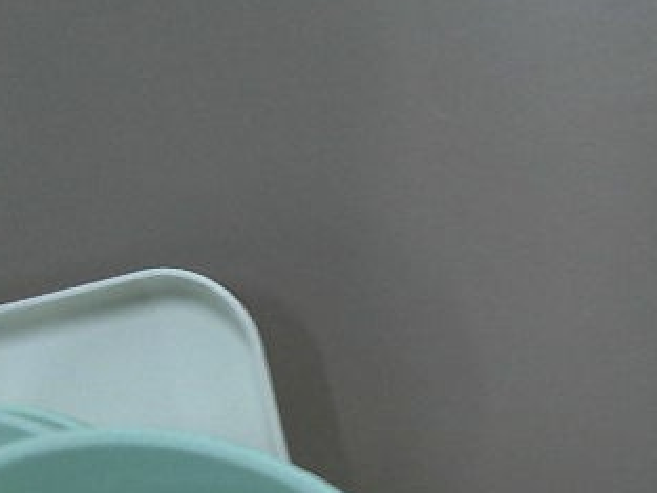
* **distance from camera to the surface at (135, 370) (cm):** 35.2
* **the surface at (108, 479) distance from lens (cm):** 20.5
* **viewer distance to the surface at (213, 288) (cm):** 33.6
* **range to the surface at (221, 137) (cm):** 35.4
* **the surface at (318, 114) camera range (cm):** 34.7
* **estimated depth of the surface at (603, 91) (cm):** 32.7
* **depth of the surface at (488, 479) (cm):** 32.5
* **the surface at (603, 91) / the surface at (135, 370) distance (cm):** 19.0
